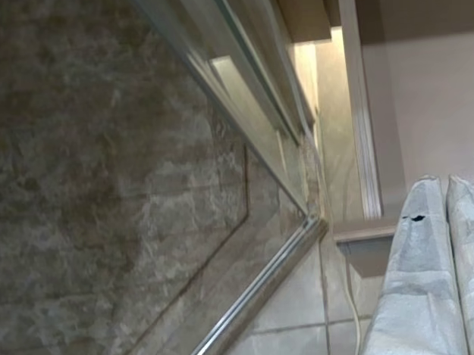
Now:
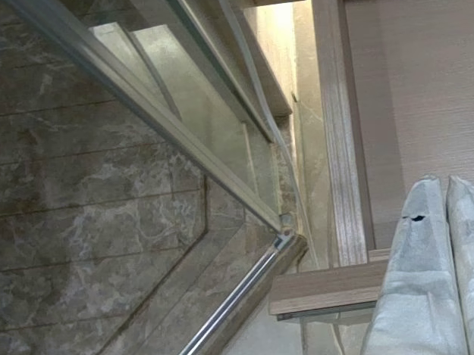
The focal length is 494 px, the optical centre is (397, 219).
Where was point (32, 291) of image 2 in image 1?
[112, 261]
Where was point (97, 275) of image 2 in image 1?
[162, 249]
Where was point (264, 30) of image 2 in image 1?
[298, 61]
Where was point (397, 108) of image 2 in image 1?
[400, 123]
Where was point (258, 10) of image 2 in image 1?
[295, 46]
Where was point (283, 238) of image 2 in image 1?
[309, 221]
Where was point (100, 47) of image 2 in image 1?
[222, 89]
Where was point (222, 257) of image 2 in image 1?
[261, 236]
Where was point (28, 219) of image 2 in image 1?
[106, 206]
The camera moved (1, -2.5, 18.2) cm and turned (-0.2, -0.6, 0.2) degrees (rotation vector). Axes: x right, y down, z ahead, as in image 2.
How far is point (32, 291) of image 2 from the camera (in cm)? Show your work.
In image 1: (112, 261)
Lens distortion: small
With the camera's turn undone = (112, 261) rotated by (0.2, 0.6, -0.2) degrees = (119, 260)
Disparity in x = 119 - 32 = 87 px
Pixels from centre = 119 - 397 = -278 px
Depth = (focal length × move right - pixels from centre × move ahead) / disparity = (494 × 1 - (-278) × 18.2) / 87 = (494 - (-5059.6)) / 87 = 5553.6 / 87 = 63.8 cm
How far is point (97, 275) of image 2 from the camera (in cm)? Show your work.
In image 1: (162, 249)
Lens distortion: small
With the camera's turn undone = (162, 249) rotated by (0.2, 0.6, -0.2) degrees = (168, 248)
Disparity in x = 168 - 97 = 71 px
Pixels from centre = 168 - 397 = -229 px
Depth = (focal length × move right - pixels from centre × move ahead) / disparity = (494 × 1 - (-229) × 18.2) / 71 = (494 - (-4167.8)) / 71 = 4661.8 / 71 = 65.7 cm
